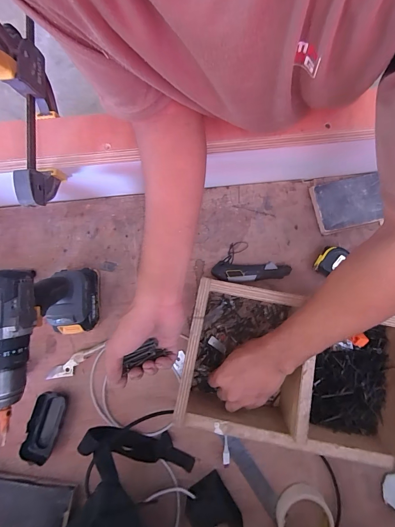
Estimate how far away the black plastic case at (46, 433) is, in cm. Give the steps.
Opposite edges: (56, 391), (30, 464)
True size ≈ 13.7 cm
Size in pixels = √((56 − 30)² + (464 − 391)²) = 77 px
Focal length ≈ 280 px
Distance from the camera = focal length × true size / size in pixels = 280 × 13.7 / 77 = 49.8 cm
